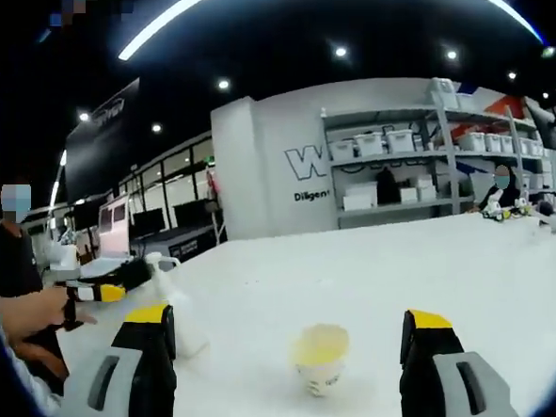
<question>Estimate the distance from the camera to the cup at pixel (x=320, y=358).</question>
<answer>About 0.16 meters.</answer>
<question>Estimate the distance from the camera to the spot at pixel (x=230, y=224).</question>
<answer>About 3.15 meters.</answer>
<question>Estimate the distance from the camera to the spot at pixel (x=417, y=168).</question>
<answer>About 2.44 meters.</answer>
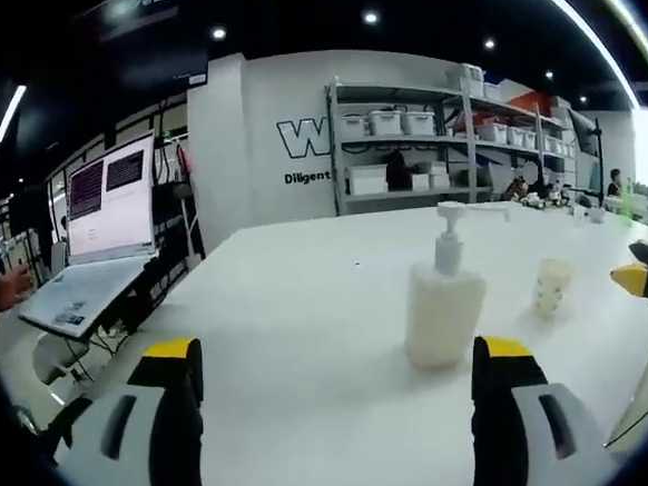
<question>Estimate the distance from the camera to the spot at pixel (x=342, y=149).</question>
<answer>About 2.80 meters.</answer>
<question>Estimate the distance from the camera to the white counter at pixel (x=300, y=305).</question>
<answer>About 0.42 meters.</answer>
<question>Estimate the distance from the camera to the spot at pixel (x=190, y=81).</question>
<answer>About 0.29 meters.</answer>
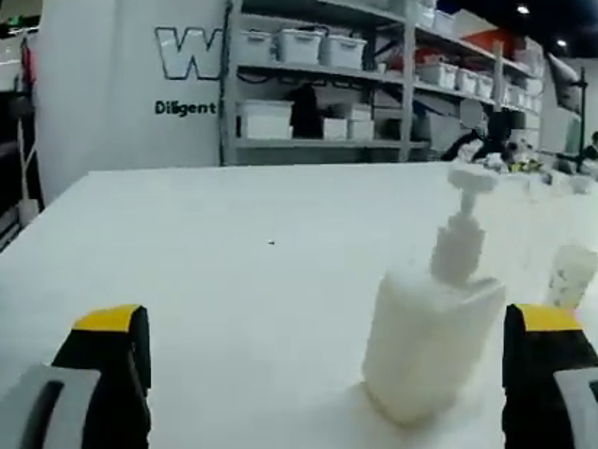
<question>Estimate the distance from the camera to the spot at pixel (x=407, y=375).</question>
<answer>About 0.19 meters.</answer>
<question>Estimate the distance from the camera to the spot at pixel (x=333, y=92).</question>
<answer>About 2.37 meters.</answer>
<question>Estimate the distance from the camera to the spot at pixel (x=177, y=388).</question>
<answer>About 0.23 meters.</answer>
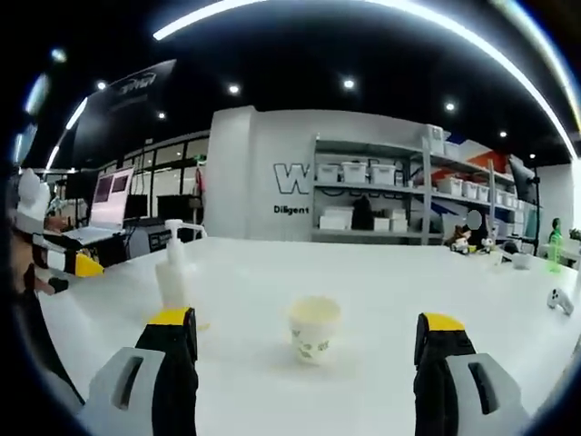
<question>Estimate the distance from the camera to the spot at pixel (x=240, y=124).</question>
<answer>About 2.70 meters.</answer>
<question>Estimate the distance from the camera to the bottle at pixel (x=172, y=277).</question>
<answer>About 0.24 meters.</answer>
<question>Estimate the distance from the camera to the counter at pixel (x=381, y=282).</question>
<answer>About 0.54 meters.</answer>
